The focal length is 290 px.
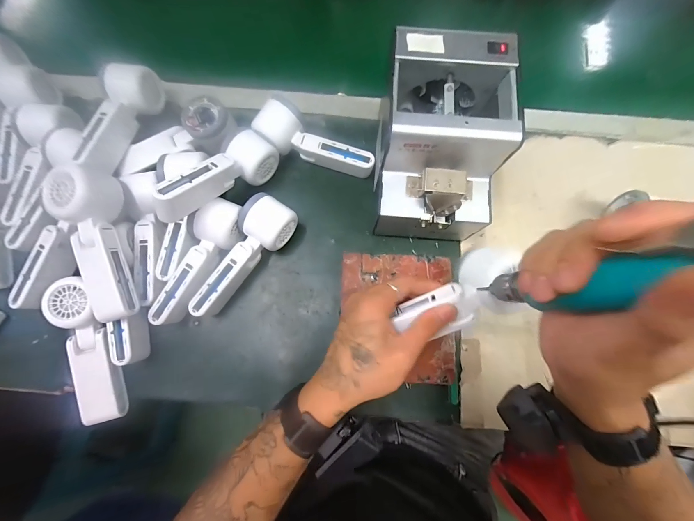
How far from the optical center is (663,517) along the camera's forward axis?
0.220 metres

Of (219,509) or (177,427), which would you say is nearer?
(219,509)

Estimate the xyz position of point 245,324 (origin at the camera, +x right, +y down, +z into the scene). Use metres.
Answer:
(-0.129, 0.082, 0.374)

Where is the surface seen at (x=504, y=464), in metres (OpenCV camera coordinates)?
(0.405, 0.523, 0.752)

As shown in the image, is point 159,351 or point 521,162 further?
point 521,162

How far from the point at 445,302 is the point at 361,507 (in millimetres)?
246

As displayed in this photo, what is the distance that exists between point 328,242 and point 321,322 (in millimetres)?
107

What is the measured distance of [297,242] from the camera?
397 mm

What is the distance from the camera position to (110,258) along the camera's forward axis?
1.012ft

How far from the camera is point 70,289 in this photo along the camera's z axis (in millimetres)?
321

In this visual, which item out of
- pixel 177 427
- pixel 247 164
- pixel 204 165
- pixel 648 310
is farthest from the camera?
pixel 177 427

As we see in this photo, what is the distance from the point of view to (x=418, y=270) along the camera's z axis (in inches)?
13.81

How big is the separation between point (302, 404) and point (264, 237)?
18.9 cm

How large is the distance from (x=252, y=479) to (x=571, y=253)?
302 millimetres

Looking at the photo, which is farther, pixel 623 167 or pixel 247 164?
pixel 623 167

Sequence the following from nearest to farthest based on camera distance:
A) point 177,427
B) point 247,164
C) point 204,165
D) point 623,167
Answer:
point 204,165 < point 247,164 < point 623,167 < point 177,427

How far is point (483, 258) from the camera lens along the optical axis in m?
0.284

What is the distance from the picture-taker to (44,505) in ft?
1.939

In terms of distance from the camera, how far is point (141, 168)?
1.252ft

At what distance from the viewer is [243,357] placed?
367 mm

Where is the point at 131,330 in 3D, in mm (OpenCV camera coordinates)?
(-247, 80, 336)

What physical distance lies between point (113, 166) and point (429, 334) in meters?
0.399

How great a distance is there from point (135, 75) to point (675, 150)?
0.738 metres
